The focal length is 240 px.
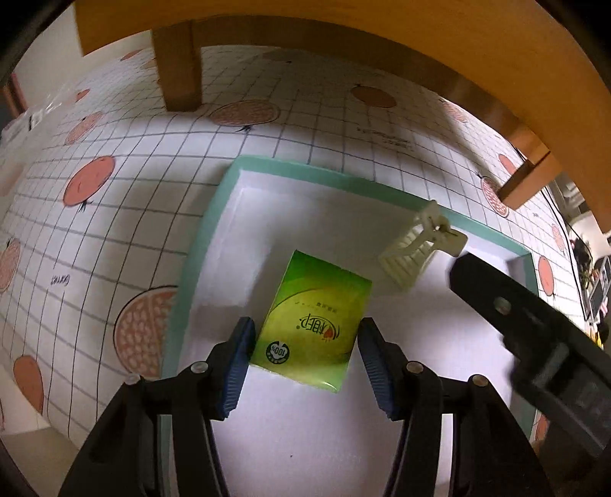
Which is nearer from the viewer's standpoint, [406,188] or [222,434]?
[222,434]

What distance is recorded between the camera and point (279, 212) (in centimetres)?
15.7

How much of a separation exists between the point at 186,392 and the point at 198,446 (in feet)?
0.073

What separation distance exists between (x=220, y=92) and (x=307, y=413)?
0.320 meters

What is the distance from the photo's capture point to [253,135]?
7.28 inches

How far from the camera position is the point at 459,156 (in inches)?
9.44

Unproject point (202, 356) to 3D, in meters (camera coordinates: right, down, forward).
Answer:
(-0.057, 0.053, 0.116)

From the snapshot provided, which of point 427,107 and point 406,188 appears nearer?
point 406,188

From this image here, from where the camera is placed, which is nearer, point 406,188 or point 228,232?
point 228,232

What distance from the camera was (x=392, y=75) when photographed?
1.034 ft

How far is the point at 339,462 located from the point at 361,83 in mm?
426

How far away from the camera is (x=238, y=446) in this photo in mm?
99

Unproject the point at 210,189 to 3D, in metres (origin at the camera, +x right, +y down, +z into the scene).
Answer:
(-0.070, -0.055, 0.159)

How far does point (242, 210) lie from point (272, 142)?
76 mm

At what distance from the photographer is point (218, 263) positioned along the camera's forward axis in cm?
13.7

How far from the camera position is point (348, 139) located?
20.4 cm

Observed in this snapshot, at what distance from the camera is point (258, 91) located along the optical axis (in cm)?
22.0

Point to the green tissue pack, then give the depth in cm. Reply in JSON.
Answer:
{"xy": [311, 322], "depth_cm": 10.9}

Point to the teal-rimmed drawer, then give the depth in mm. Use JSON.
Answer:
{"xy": [199, 244], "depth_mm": 112}
